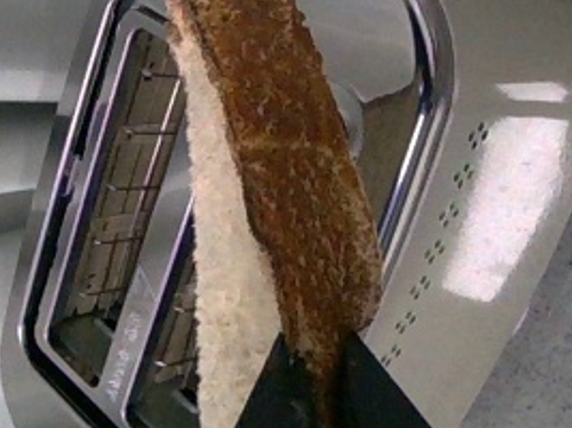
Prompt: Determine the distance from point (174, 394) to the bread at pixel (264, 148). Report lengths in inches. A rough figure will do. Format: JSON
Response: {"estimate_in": 9}

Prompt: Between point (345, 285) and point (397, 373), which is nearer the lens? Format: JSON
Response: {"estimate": "point (345, 285)"}

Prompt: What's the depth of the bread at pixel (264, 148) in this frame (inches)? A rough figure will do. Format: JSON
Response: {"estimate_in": 4}

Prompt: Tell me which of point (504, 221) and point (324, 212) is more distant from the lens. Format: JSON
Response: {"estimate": "point (504, 221)"}

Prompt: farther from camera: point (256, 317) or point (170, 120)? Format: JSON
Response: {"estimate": "point (170, 120)"}

